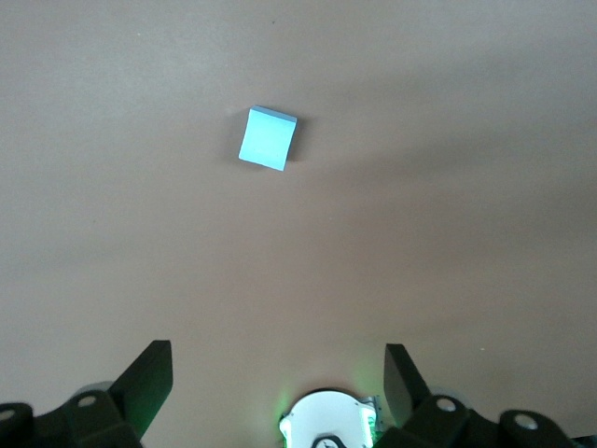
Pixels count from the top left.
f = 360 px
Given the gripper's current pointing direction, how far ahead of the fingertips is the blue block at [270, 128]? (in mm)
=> 287 mm
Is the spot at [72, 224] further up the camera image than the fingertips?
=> Yes
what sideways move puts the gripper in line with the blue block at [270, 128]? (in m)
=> Left 0.027 m
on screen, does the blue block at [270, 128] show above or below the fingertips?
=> Above
